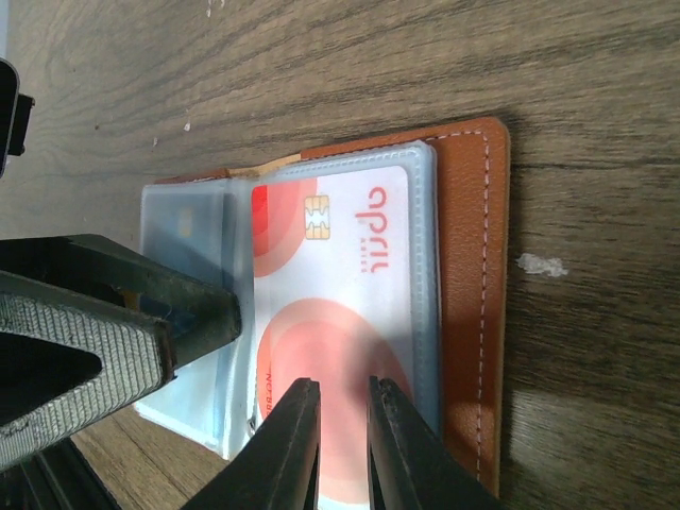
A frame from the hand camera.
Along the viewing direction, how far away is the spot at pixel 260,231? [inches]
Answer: 4.8 inches
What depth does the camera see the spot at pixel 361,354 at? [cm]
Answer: 9.8 centimeters
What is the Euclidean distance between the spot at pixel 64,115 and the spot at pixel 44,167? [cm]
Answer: 6.5 centimeters
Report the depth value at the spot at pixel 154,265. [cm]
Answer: 14.3 centimeters
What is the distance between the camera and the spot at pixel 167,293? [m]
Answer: 0.137 meters
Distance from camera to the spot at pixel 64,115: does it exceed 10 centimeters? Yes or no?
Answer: yes
